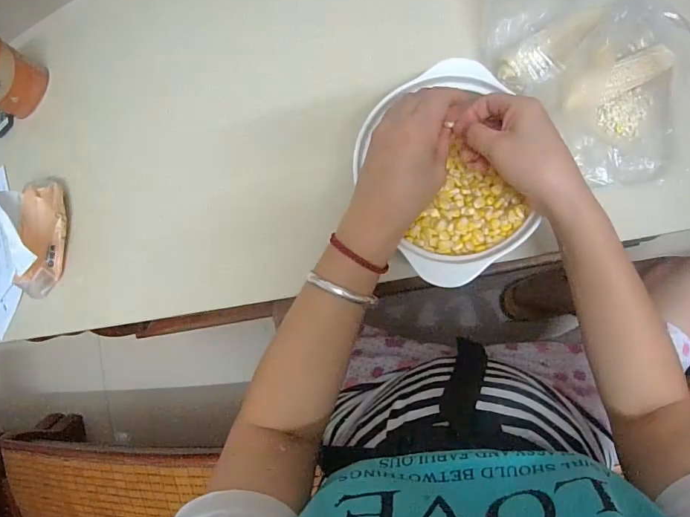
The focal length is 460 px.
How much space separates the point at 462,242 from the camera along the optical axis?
1.259 ft

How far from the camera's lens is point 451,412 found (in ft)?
1.121

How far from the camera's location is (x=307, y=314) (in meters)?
0.350

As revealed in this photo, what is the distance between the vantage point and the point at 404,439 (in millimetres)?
350

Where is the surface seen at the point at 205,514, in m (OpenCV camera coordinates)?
(-0.091, 0.160, 0.246)

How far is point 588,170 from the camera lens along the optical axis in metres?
0.404

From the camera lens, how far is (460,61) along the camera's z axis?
14.59 inches

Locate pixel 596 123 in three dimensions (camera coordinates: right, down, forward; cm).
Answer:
(27.0, -14.9, 42.5)

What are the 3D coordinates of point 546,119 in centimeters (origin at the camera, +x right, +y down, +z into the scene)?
(15.1, -10.8, 31.2)

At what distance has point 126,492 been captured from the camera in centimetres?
67.9

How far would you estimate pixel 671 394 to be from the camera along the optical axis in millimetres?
288

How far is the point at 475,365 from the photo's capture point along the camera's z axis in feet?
1.313
